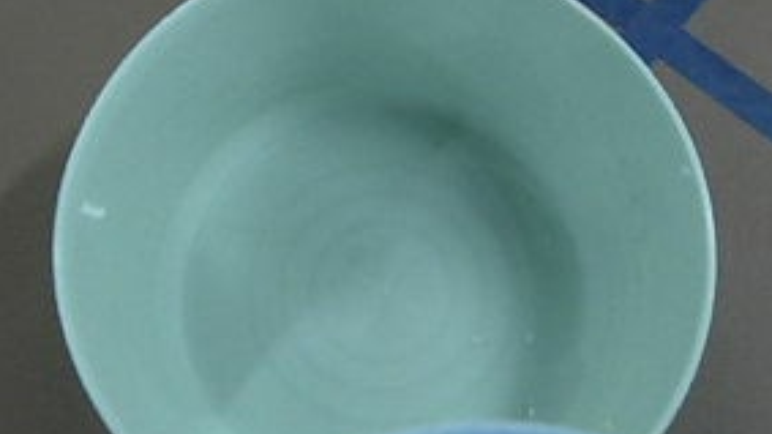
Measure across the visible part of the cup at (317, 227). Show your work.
Physical size ≈ 12.2 cm
Edge pixels: (55, 278), (693, 154)
Size in pixels = √((693 − 55)² + (278 − 154)²) = 650 px
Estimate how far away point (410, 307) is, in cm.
27.1
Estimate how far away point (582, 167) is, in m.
0.26
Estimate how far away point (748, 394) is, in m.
0.27
